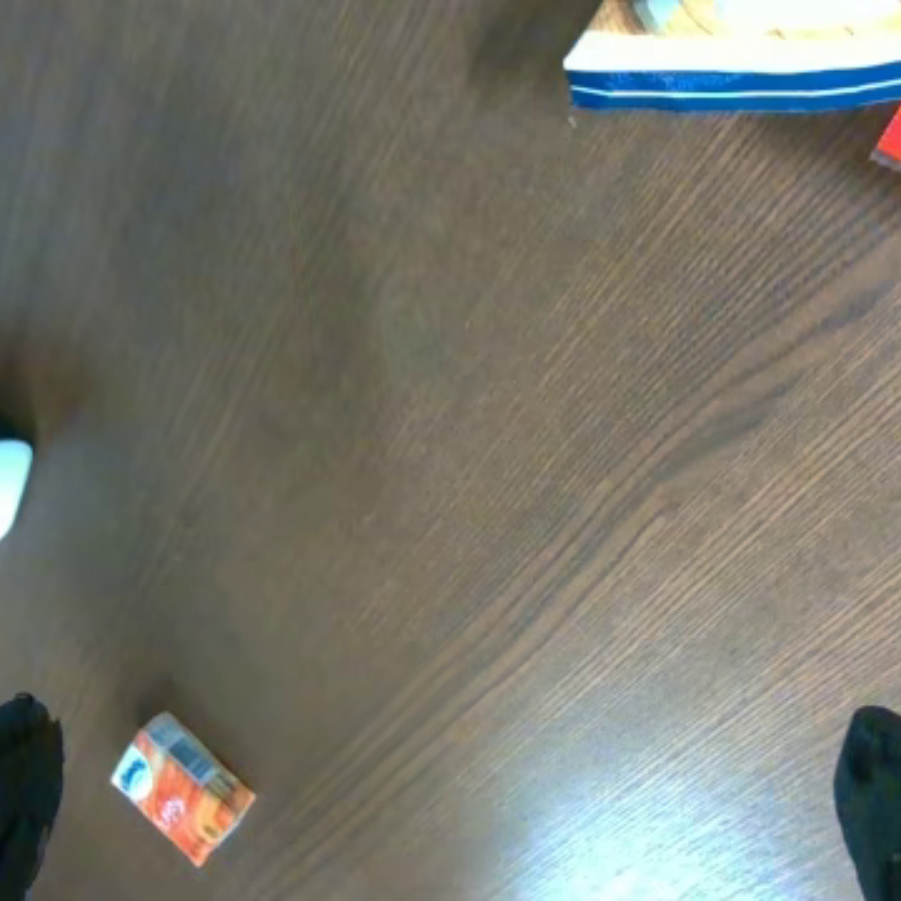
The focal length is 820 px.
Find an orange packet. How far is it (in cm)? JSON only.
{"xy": [178, 784], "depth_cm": 46.6}
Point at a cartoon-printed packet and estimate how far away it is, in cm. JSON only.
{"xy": [671, 53], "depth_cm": 19.5}
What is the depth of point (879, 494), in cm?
27.3
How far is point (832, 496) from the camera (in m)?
0.280
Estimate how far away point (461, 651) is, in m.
0.371
